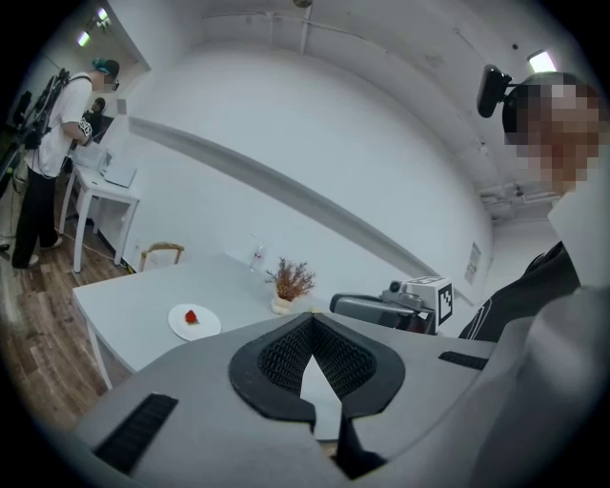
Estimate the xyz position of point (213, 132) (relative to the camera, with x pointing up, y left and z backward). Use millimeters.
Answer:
(876, 739, -853)

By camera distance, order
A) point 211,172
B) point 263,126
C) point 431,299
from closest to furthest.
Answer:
1. point 431,299
2. point 263,126
3. point 211,172

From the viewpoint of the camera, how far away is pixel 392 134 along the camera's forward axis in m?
1.024

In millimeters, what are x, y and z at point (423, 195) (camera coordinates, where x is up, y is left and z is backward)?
(448, -1090, -1102)

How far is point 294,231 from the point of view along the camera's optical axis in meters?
1.121

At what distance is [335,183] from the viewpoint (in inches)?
39.00

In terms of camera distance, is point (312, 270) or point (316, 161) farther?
point (312, 270)

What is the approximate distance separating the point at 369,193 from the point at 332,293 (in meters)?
0.872

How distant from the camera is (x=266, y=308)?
62.3cm

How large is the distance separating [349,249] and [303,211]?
49.6 centimetres

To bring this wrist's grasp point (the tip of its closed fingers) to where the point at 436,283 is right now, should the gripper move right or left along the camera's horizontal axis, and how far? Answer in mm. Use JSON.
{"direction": "right", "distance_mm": 171}

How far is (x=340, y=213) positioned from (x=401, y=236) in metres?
0.561

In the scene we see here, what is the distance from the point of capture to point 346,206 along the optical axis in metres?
1.009

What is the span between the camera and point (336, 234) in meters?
1.170

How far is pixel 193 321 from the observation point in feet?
1.007

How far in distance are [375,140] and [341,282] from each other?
4.137 feet

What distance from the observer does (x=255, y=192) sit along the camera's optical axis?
3.500 ft

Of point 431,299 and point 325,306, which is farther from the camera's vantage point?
point 325,306

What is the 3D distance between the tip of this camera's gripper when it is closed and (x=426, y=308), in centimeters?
16.1

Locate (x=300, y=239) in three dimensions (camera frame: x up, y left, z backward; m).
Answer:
(0.030, 0.054, -1.130)

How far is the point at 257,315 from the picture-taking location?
529 millimetres

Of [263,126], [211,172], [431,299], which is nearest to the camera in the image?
[431,299]

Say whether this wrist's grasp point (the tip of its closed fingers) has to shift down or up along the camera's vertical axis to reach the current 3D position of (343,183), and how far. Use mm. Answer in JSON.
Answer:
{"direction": "up", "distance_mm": 496}

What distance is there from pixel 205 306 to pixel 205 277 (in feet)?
0.702

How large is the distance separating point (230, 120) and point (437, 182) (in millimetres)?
2005

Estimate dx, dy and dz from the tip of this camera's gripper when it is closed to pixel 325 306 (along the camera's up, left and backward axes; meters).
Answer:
(-0.425, -0.128, -0.926)

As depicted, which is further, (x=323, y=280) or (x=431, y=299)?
(x=323, y=280)
